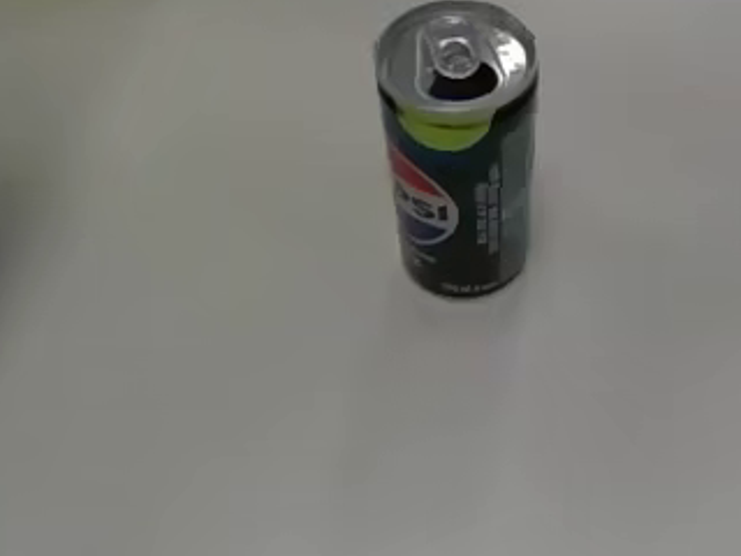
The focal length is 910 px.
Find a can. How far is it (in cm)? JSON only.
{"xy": [455, 100], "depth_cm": 28.2}
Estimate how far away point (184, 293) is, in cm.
36.7
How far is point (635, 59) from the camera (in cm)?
43.2
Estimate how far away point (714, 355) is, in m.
0.349
